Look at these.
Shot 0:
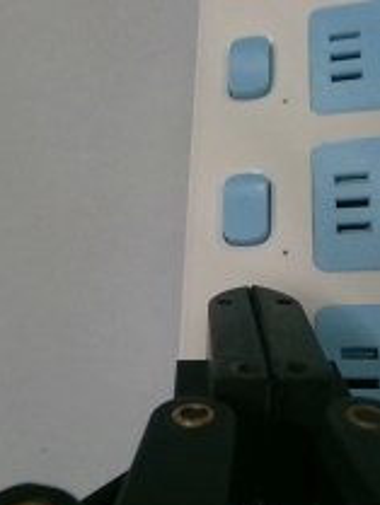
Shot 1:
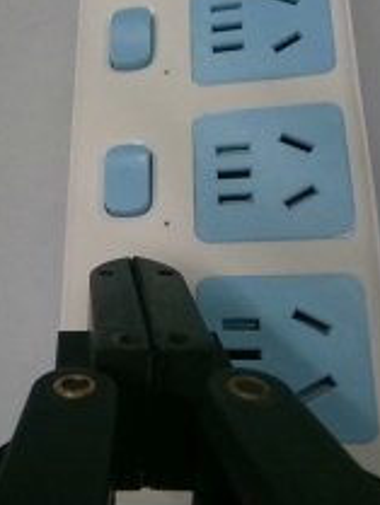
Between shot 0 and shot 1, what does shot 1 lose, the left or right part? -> Left
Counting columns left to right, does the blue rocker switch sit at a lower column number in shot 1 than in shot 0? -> Yes
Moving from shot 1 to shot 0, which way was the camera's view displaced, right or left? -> Left
